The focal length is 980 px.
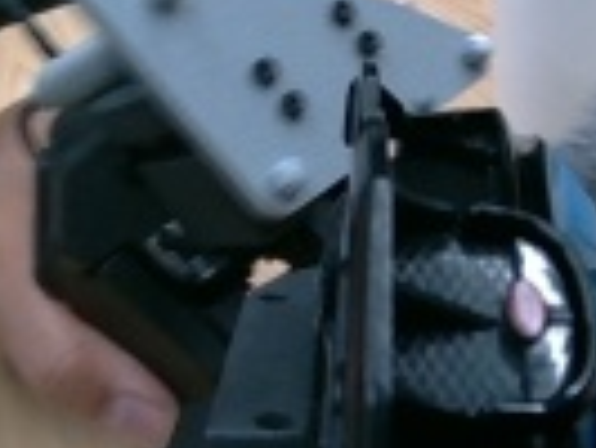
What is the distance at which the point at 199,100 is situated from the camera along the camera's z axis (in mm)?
166

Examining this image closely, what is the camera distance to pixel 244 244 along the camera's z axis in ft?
0.645

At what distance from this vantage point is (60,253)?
0.195 m

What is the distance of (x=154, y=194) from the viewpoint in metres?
0.199

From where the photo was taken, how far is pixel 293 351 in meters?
0.086

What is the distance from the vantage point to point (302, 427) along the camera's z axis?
0.073m

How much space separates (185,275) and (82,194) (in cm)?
2.6

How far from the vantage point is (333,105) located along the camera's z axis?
18.2 centimetres

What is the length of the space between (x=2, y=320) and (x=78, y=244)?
0.053 m

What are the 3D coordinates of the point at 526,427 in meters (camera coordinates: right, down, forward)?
(0.018, 0.016, 0.075)

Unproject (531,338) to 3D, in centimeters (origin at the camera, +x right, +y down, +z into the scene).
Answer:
(1.9, 1.0, 8.0)

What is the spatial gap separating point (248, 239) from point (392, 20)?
51 mm

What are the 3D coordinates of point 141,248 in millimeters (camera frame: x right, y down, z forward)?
(-31, 5, 200)

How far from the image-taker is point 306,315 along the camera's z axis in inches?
3.64

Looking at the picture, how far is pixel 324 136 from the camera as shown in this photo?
0.180 meters
